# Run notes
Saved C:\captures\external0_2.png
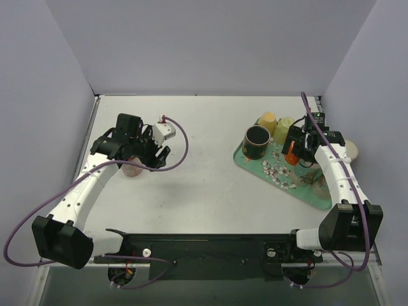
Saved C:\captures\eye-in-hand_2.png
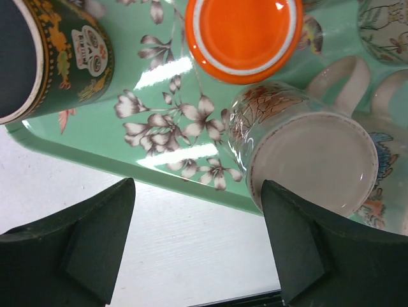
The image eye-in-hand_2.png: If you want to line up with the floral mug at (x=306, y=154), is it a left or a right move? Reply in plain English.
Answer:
With respect to the fingers, the floral mug at (x=306, y=154) is located on the right.
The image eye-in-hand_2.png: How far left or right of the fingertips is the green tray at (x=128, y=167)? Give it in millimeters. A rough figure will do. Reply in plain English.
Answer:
For the fingers to line up with the green tray at (x=128, y=167), the hand should shift 85 millimetres to the left.
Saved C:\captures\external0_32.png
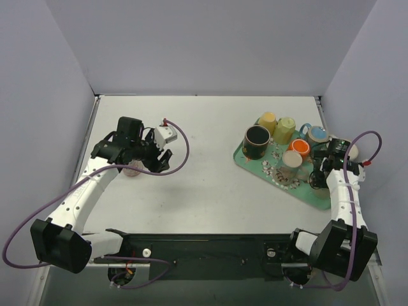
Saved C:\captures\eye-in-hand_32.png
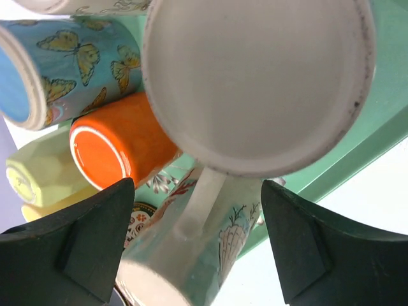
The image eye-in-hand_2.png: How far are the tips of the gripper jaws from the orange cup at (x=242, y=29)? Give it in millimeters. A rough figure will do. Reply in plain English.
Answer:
Measured from the fingertips, the orange cup at (x=242, y=29) is 110 millimetres away.
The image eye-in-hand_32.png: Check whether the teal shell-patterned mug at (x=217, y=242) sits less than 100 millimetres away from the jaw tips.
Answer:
yes
